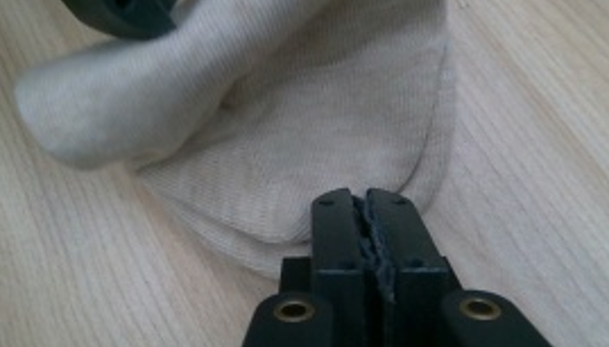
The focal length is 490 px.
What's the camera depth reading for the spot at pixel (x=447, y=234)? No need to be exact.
117 mm

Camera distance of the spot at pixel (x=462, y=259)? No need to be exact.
115 mm

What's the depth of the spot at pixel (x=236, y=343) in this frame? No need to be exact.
111 mm

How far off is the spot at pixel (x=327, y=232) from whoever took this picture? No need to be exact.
75 mm

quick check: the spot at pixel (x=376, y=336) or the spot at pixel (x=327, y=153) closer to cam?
the spot at pixel (x=376, y=336)

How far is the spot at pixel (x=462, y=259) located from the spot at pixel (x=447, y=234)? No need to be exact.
7 mm

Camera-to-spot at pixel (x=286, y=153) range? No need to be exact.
107 mm

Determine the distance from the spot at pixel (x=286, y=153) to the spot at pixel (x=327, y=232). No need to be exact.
35 mm

